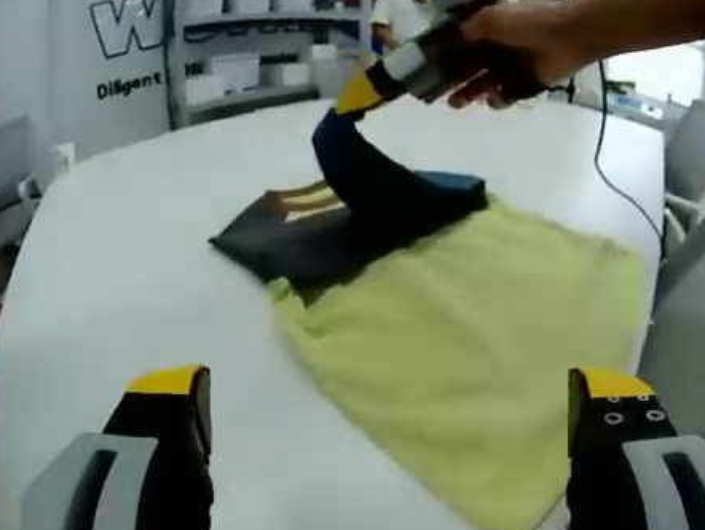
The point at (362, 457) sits 6.8 inches from the camera.
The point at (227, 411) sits 7.8 inches from the camera.
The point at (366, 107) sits 10.6 inches from the camera.
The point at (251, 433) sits 7.3 inches from the camera.
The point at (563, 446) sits 6.2 inches from the camera.
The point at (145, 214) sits 17.1 inches from the camera.
